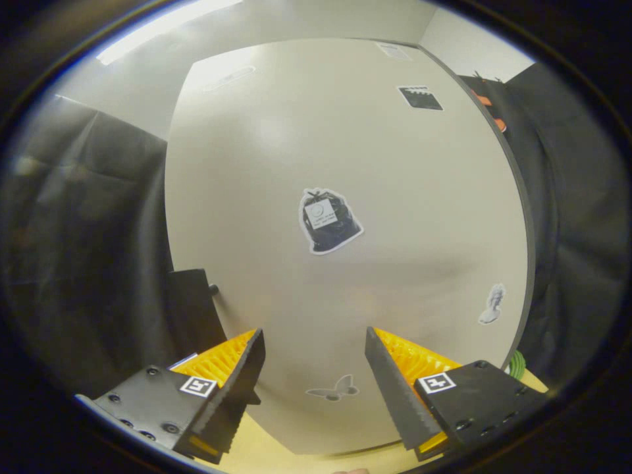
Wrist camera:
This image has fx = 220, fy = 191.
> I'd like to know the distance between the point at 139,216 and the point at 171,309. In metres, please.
approximately 0.366 m
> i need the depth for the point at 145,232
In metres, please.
approximately 0.544 m
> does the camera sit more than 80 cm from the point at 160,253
no
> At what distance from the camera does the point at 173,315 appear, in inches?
approximately 22.3 in
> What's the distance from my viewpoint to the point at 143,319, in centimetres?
approximately 45.5 cm
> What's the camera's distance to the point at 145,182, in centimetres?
approximately 54.6 cm
